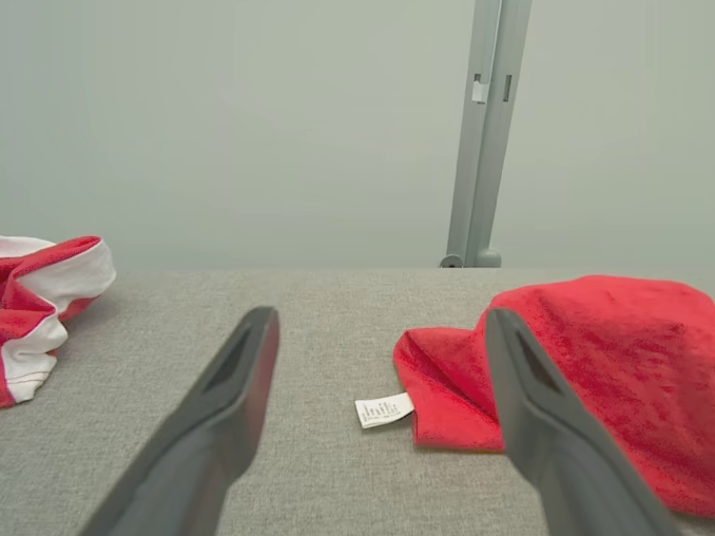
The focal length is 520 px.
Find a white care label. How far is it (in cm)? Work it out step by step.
Location: (379, 412)
Endpoints: (359, 414), (412, 406)
Size in pixels = √((412 − 359)² + (414 − 406)²) = 54 px
Physical size ≈ 3.0 cm
Depth = focal length × physical size / size in pixels = 520 × 3.0 / 54 = 28.9 cm
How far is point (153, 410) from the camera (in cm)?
28.2
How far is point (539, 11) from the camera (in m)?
0.636
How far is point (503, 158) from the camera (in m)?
0.712
